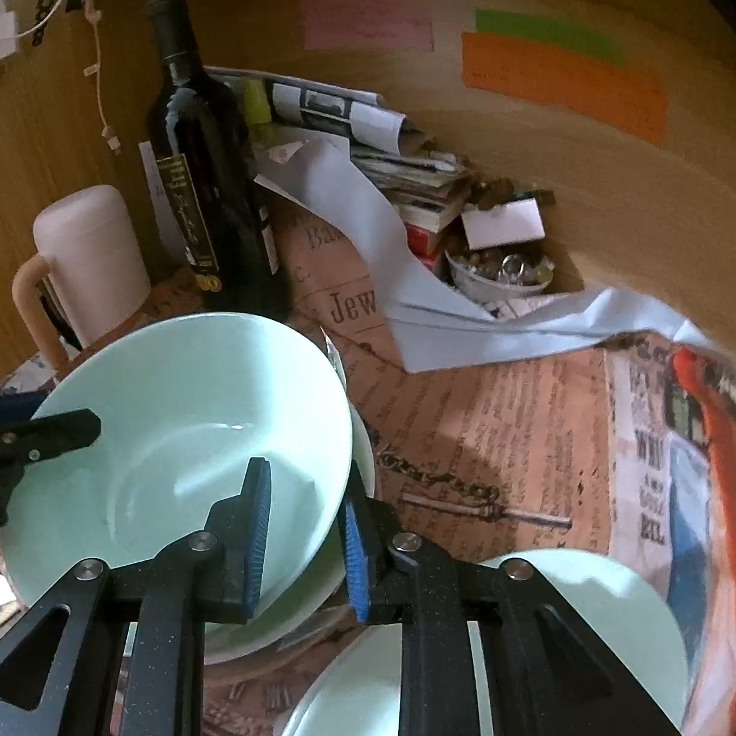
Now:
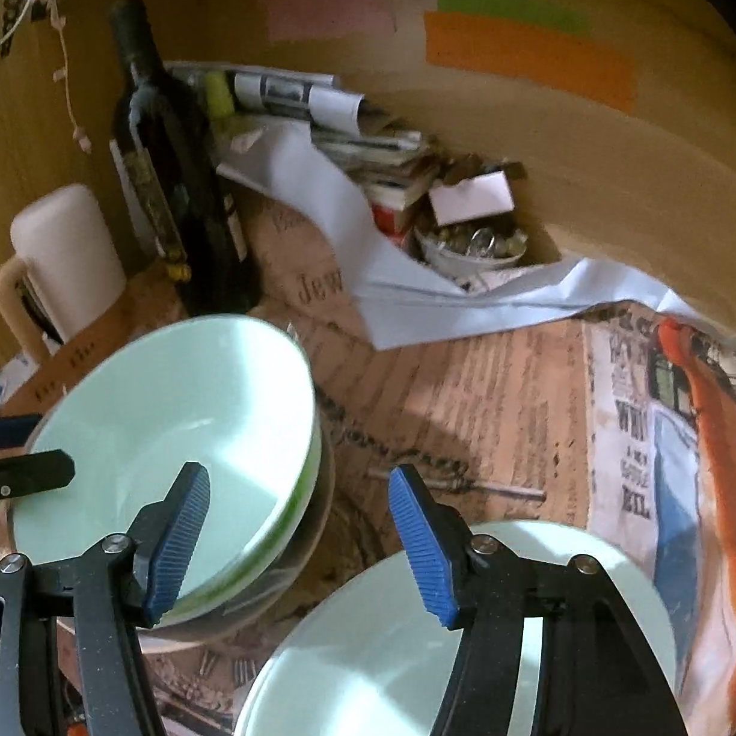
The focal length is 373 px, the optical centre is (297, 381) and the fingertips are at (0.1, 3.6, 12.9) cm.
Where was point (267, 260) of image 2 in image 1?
[300, 275]
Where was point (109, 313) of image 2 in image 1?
[131, 319]
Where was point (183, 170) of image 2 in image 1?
[219, 177]
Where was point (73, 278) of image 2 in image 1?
[97, 281]
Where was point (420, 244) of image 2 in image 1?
[450, 268]
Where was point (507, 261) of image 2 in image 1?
[535, 289]
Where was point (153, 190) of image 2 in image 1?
[186, 196]
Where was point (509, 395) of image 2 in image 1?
[537, 422]
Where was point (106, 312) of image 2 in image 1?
[128, 318]
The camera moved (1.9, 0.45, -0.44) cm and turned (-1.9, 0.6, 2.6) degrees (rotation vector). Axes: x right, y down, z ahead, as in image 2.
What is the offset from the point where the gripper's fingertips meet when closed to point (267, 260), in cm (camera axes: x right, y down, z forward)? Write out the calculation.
Same point in image 1: (300, 275)
Lens distortion: small
Without the rotation = (300, 275) rotated by (1.9, -0.6, -2.6) degrees = (291, 262)
Parallax in x = 291 − 267 = 24 px
Pixels from centre = 291 − 297 = -6 px
Depth = (focal length × move right − pixels from centre × move ahead) / parallax = (373 × 1.9 − (-6) × (-0.44)) / 24 = (708.7 − 2.64) / 24 = 706.06 / 24 = 29.4 cm
Right of the camera ≈ -2.4 cm
Down from the camera ≈ -10.0 cm
Offset = (right, down, depth) − fingertips = (-2.4, -10.0, 29.4) − (0.1, 3.6, 12.9) = (-2.5, -13.6, 16.5) cm
If I closed now, would that point be between the fingertips? no
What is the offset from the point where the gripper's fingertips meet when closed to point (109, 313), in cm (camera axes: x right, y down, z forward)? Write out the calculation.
Same point in image 1: (131, 319)
Lens distortion: too large to triangulate
Depth by eye ≈ 29.2 cm
Right of the camera ≈ -16.4 cm
Down from the camera ≈ -5.9 cm
Offset = (right, down, depth) − fingertips = (-16.4, -5.9, 29.2) − (0.1, 3.6, 12.9) = (-16.5, -9.5, 16.3) cm
If I closed now, would that point be between the fingertips? no
